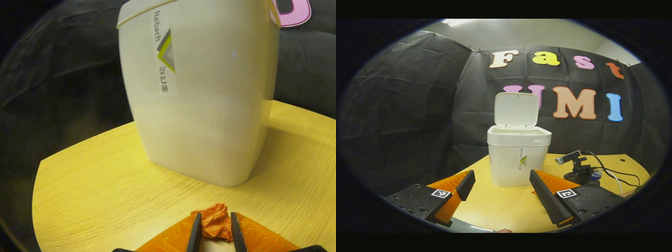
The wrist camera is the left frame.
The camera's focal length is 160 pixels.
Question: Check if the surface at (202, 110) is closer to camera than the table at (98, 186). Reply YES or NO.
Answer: YES

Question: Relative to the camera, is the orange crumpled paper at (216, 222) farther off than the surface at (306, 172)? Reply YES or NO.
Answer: NO

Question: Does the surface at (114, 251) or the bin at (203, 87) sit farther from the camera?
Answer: the bin at (203, 87)

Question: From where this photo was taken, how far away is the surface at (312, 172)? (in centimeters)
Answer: 15.3 cm

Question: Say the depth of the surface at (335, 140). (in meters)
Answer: 0.204 m

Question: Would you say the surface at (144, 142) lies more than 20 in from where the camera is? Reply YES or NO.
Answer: NO

